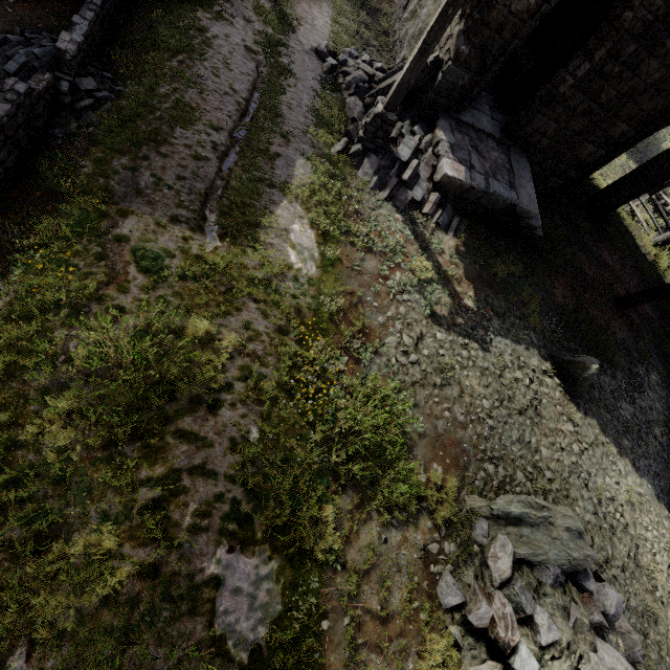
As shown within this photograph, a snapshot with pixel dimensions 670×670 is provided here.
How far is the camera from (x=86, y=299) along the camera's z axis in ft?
15.2

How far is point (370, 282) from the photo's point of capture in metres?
7.23

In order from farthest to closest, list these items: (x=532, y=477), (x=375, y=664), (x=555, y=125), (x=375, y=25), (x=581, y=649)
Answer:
1. (x=375, y=25)
2. (x=555, y=125)
3. (x=532, y=477)
4. (x=581, y=649)
5. (x=375, y=664)

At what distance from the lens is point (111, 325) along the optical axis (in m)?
4.23

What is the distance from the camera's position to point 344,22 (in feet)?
35.7

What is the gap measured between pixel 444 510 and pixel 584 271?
35.7 feet

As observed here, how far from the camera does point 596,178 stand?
51.3 ft

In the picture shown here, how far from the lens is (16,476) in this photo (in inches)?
145

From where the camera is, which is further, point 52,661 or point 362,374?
point 362,374

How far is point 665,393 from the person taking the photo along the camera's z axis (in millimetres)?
11430

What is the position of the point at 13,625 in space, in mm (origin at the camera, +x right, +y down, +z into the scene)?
(-3131, 2825, 3258)

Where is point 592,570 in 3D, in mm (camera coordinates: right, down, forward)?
(4876, 4459, 6355)

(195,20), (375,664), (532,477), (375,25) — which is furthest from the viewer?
(375,25)

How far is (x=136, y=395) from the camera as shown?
4.40m

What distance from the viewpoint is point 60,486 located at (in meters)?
3.80

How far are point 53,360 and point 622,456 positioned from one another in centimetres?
1234

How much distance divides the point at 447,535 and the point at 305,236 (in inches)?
239

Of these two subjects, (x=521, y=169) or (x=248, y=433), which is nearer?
(x=248, y=433)

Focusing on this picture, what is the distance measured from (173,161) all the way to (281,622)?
7.42 m

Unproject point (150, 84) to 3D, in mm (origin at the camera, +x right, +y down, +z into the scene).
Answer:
(-3633, -4929, 6586)

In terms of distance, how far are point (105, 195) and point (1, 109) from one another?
1425 millimetres

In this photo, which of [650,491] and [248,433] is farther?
[650,491]

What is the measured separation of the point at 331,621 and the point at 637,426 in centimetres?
1040
